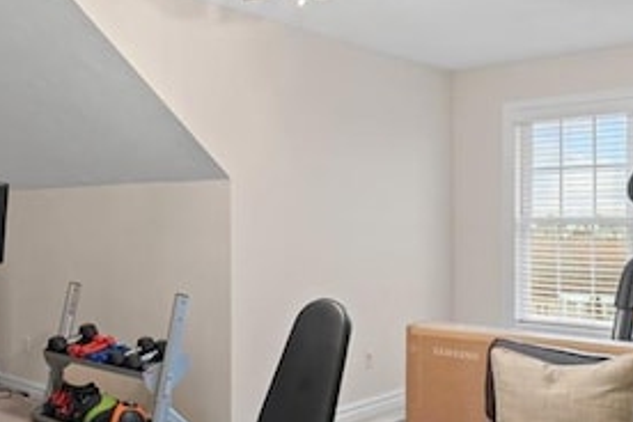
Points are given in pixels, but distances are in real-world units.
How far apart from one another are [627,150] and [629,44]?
70cm

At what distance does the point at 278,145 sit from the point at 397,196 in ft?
4.48

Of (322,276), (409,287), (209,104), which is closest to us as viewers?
(209,104)

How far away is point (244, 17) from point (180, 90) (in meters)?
0.67

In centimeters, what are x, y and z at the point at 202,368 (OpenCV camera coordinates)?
(-65, 89, 430)

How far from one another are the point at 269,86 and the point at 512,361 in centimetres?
235

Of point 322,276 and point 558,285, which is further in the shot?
point 558,285

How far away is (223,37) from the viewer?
13.8 ft

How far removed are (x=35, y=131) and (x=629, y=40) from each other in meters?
3.88

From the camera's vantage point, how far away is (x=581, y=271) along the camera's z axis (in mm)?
5806

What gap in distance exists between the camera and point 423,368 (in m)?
3.64

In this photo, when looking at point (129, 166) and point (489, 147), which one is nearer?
point (129, 166)

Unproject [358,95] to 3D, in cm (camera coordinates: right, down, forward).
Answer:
(26, -77, 524)

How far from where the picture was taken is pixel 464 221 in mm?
6213

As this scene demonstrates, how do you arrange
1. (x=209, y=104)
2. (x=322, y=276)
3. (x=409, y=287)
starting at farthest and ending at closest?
1. (x=409, y=287)
2. (x=322, y=276)
3. (x=209, y=104)

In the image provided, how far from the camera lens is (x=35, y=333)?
17.5 ft

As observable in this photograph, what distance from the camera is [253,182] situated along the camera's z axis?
433cm

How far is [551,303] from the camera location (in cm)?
592

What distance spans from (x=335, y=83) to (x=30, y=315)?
9.01 feet

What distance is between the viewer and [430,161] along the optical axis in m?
6.01

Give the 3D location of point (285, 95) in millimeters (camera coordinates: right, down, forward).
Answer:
(-200, -690, 4614)

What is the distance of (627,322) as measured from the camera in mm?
4178

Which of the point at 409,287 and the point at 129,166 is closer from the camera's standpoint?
the point at 129,166
